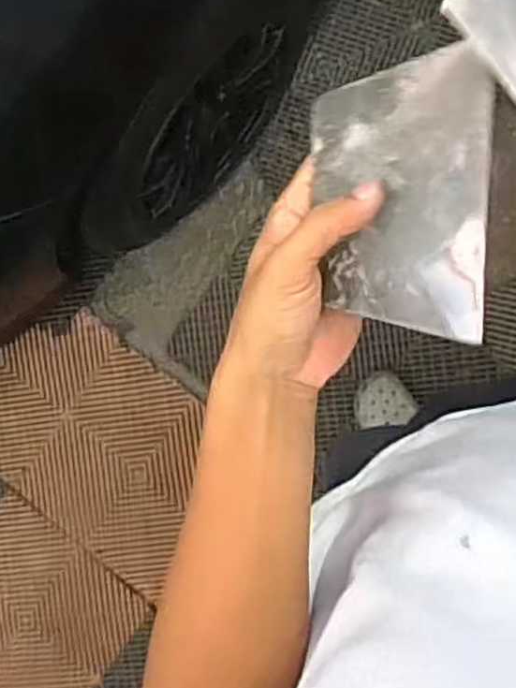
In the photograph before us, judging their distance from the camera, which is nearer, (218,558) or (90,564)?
(218,558)

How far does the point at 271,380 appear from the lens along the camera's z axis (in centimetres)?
41.5

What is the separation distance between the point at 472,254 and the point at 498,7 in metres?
0.110

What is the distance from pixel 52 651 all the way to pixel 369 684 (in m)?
1.470

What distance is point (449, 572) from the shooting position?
0.365 meters

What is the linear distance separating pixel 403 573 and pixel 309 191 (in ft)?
0.680

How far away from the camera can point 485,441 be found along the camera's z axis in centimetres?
46.6

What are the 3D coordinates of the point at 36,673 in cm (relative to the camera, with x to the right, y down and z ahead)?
(-46.9, 69.2, 161.2)

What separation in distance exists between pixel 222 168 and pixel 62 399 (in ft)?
1.929

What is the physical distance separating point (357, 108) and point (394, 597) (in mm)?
250

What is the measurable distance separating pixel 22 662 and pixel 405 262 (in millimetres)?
1551

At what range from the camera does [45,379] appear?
1.557m

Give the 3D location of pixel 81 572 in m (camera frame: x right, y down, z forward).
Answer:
(-0.370, 0.476, 1.590)

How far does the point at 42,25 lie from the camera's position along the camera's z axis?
2.533 ft

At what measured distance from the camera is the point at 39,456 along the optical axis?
1.585 meters

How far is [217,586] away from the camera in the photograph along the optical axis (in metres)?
0.430

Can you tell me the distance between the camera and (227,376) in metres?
0.413

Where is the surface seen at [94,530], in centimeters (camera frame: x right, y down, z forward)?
(-34.5, 38.9, 159.0)

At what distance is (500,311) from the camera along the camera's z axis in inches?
57.17
